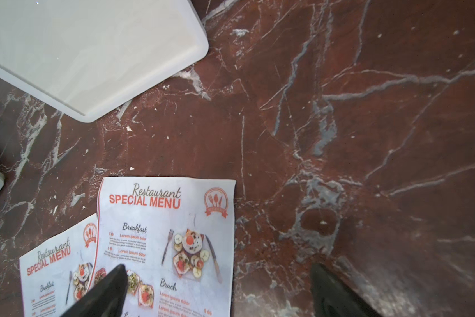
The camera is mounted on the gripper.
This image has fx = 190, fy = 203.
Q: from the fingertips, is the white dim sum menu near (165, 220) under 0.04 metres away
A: No.
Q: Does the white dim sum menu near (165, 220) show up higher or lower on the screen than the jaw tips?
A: Higher.
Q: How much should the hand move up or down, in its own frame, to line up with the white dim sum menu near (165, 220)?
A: 0.024 metres down.
